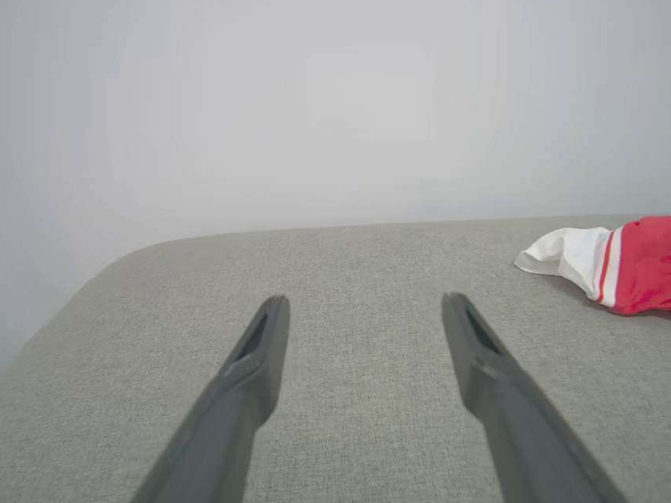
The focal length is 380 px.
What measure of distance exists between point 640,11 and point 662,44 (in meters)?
0.071

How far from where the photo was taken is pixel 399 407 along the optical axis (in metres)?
0.251

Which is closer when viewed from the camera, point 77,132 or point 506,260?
point 506,260

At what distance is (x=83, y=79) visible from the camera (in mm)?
588

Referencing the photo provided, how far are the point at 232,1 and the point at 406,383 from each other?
0.553m

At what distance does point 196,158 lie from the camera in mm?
649

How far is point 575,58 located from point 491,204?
269mm

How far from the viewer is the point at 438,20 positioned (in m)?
0.544

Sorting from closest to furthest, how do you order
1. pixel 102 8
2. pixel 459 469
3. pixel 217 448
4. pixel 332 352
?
pixel 217 448 < pixel 459 469 < pixel 332 352 < pixel 102 8

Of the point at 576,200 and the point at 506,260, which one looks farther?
the point at 576,200

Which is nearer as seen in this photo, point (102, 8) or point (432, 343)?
point (432, 343)

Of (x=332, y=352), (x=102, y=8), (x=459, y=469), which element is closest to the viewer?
(x=459, y=469)

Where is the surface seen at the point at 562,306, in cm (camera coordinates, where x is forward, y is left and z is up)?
(31.1, -19.3, -4.7)

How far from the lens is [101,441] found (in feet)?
0.867

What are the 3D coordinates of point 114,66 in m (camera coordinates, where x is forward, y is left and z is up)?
(0.579, 0.328, 0.274)

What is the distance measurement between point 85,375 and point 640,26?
85.1 centimetres

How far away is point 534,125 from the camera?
61.7cm

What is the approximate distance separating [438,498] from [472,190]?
564mm

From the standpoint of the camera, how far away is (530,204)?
68.8cm

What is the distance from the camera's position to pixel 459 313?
0.296 ft

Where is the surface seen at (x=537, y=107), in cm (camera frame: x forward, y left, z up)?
(60.3, -33.4, 24.1)

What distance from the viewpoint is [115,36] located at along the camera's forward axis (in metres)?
0.559

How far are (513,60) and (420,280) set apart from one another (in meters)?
0.431
